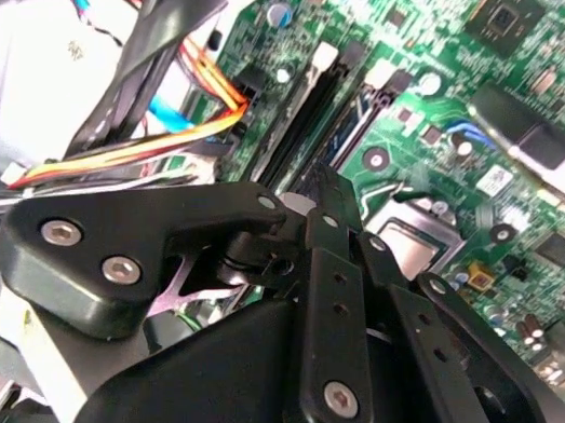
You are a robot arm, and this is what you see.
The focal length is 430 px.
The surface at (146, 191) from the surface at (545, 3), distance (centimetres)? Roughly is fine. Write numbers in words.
sixteen centimetres

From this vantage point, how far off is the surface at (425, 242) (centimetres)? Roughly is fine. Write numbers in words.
twenty-one centimetres

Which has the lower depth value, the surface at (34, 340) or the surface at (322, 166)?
the surface at (34, 340)

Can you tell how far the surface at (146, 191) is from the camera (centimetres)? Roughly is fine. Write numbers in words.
ten centimetres

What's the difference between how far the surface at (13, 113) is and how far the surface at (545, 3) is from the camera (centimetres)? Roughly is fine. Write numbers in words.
six centimetres

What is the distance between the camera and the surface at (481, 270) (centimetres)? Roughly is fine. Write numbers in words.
twenty-one centimetres

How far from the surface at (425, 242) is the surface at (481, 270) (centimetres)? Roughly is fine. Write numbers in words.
three centimetres

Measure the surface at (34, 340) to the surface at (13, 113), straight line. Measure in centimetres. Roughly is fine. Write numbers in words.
eighteen centimetres

